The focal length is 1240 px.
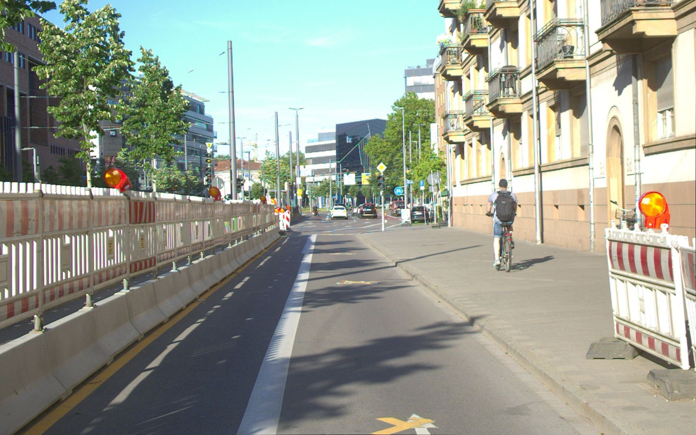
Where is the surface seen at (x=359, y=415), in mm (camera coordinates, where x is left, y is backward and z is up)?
(-95, -8688, -1408)

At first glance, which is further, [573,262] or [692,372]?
[573,262]

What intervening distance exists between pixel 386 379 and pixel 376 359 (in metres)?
1.42

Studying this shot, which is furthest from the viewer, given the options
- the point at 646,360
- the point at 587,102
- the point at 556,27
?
the point at 556,27

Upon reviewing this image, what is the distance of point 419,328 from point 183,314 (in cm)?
348

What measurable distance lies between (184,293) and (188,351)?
5075 mm

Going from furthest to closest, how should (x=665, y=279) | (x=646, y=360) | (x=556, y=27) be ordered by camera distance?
(x=556, y=27)
(x=646, y=360)
(x=665, y=279)

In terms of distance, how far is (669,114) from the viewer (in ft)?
80.8

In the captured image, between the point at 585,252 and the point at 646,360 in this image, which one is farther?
the point at 585,252

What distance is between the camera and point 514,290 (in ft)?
61.8

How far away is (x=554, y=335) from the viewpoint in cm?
1262

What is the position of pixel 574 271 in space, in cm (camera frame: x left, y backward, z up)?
(-415, -2255, -105)

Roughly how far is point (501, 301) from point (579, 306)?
1.62 metres

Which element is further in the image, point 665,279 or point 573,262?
point 573,262

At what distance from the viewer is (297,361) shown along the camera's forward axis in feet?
37.5

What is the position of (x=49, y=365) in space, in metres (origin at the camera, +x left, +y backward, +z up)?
(2.16, -9.09, -1.11)

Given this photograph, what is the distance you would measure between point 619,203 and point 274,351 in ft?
58.9

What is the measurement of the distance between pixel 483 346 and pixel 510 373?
70.5 inches

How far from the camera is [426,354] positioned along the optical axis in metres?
11.8

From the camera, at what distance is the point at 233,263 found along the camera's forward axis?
25.8 m

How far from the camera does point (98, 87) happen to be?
89.8 ft

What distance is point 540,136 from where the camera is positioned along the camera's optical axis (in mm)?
39857

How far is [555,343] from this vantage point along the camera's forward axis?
1197 cm
